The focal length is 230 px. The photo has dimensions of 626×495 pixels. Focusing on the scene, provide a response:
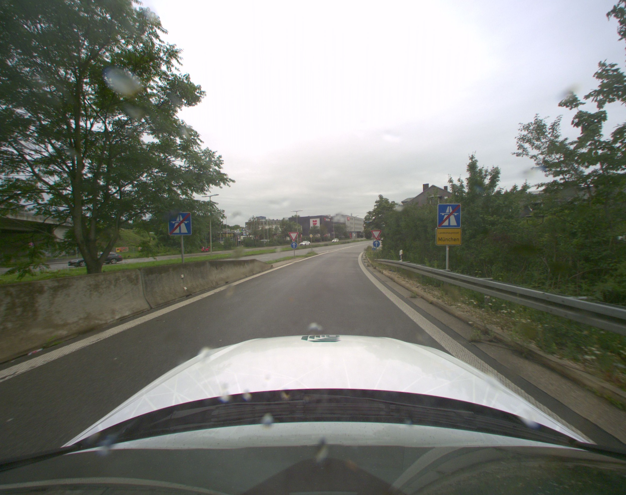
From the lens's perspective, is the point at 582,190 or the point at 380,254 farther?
the point at 380,254

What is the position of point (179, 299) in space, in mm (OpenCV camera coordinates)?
(-3912, 1497, 6664)

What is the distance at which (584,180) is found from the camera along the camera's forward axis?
6.26m

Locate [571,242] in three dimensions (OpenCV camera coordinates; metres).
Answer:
(6.16, -0.09, 5.68)

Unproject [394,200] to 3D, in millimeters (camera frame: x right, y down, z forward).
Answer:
(7884, -4597, 23868)

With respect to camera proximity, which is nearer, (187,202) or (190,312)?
(190,312)

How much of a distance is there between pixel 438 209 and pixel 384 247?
601 inches

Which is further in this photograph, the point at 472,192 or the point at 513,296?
the point at 472,192

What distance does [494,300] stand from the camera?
17.9 feet

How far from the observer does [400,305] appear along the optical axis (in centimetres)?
611

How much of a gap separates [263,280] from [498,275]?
8634 mm

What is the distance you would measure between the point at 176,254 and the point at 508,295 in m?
49.7

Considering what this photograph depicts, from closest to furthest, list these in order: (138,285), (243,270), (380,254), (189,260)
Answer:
(138,285) → (243,270) → (380,254) → (189,260)

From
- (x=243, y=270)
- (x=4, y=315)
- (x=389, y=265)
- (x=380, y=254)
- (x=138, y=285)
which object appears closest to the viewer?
(x=4, y=315)

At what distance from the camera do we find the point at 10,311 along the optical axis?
329 centimetres

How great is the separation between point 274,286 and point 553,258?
27.8ft

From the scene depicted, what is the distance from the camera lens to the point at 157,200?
8.34m

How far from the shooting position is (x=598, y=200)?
243 inches

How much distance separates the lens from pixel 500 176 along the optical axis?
394 inches

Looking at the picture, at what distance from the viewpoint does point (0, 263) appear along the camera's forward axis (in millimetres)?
8119

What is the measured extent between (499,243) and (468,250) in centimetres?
183

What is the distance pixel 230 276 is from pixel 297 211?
1696 inches

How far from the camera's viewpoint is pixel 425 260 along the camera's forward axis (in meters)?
13.1
